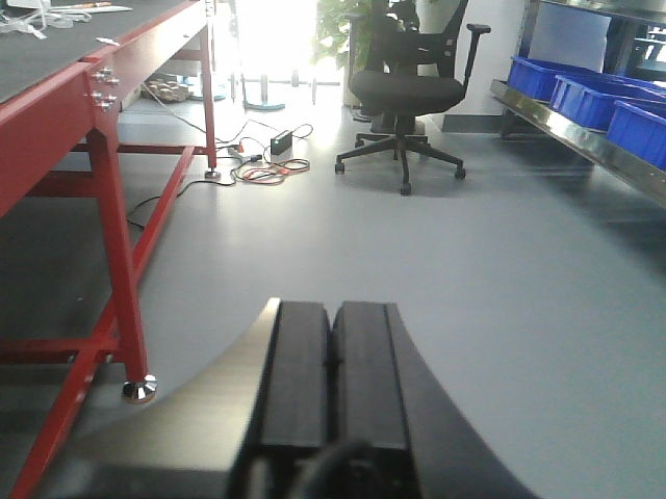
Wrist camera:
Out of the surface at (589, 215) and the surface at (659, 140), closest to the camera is the surface at (659, 140).
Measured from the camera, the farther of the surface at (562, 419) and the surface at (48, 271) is the surface at (48, 271).
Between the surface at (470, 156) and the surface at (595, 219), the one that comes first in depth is the surface at (595, 219).
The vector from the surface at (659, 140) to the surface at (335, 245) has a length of 4.3 feet.
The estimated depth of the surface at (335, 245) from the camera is 6.4 feet.
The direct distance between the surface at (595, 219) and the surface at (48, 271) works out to 7.2 feet.
